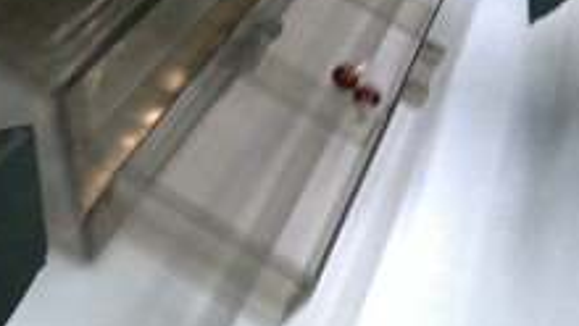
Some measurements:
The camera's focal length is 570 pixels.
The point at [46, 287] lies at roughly 20 cm from the camera.
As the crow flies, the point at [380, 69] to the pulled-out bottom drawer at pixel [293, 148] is 7 cm.
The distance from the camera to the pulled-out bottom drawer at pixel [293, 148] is 25 cm.
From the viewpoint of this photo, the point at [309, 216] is 24 cm away.
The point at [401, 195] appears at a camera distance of 25 cm.
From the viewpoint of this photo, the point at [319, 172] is 25 cm away.
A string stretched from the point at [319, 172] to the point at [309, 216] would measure 2 cm.
